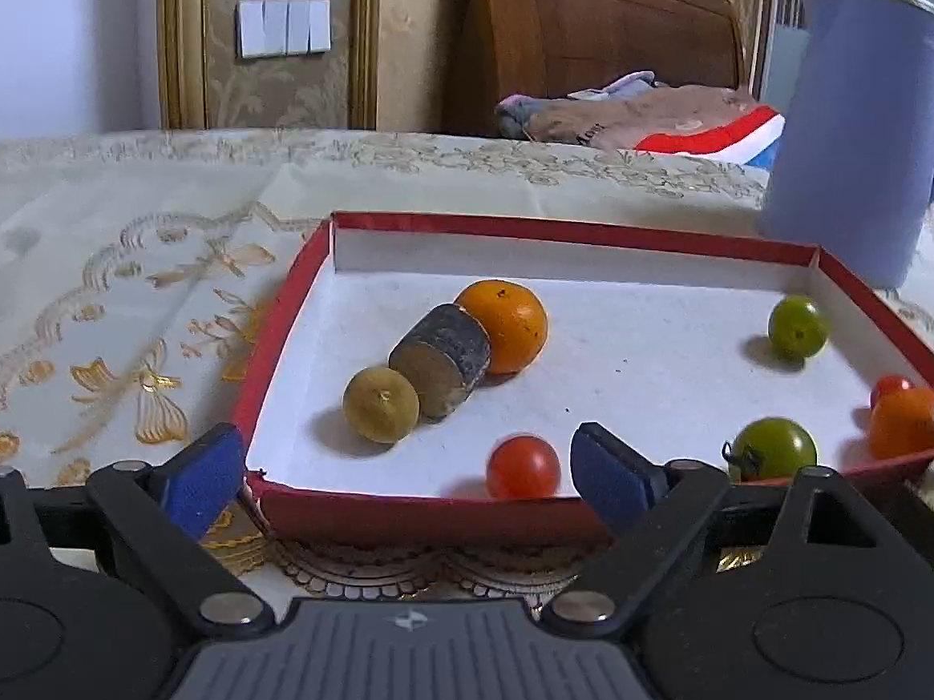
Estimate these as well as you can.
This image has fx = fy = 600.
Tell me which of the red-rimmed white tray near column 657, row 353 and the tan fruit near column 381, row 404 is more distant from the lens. red-rimmed white tray
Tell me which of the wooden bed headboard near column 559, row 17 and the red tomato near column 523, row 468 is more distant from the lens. wooden bed headboard
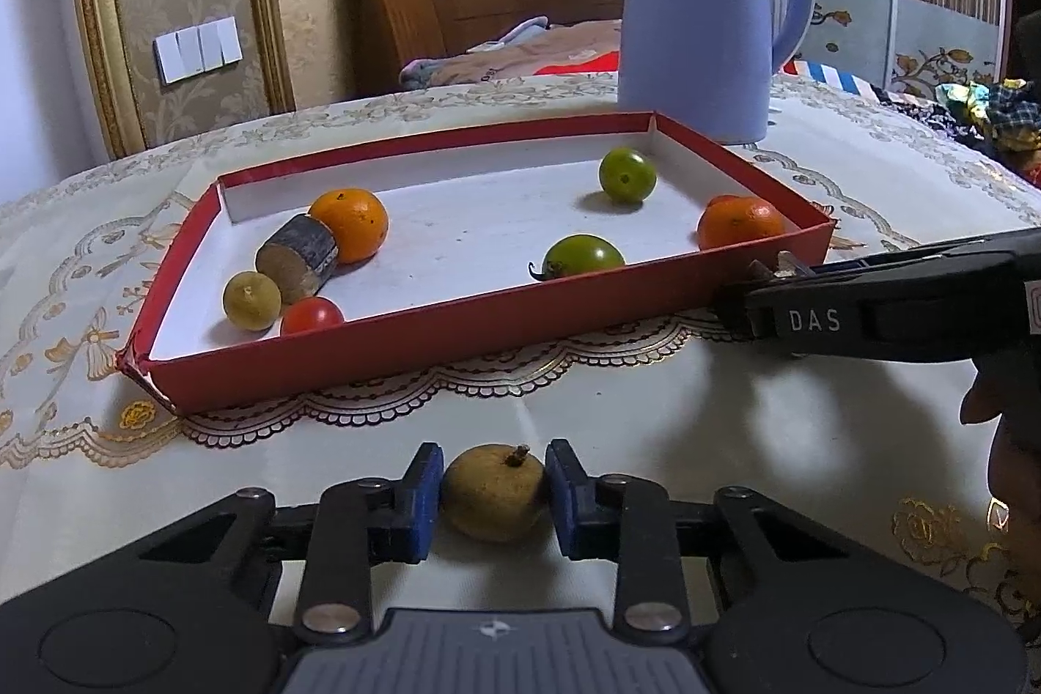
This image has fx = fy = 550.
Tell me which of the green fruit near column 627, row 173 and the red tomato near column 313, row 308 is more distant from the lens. green fruit
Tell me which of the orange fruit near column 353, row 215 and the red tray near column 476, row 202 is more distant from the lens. red tray
